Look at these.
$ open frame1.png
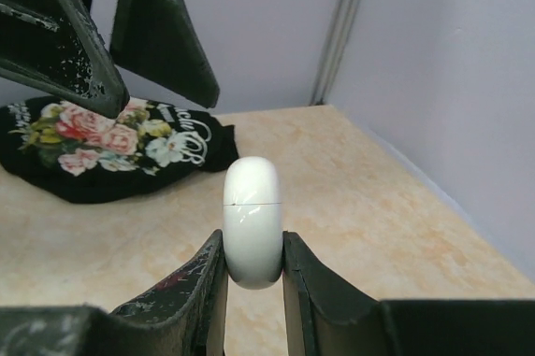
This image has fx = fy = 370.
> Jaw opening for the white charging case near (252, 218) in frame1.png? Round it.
0.02m
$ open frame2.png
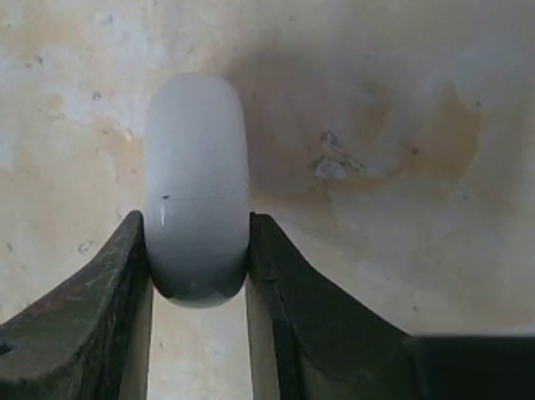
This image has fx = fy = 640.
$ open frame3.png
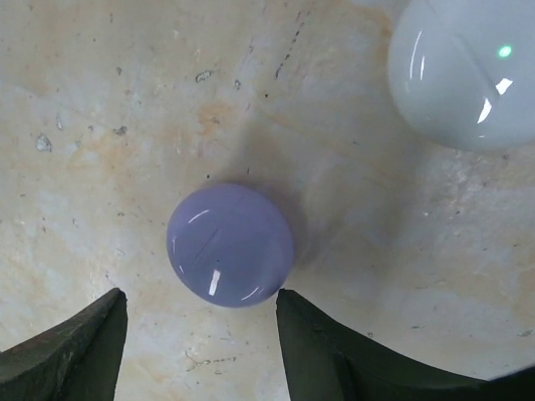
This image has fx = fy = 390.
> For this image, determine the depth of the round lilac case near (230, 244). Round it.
0.14m
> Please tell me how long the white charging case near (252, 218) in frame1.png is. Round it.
0.05m
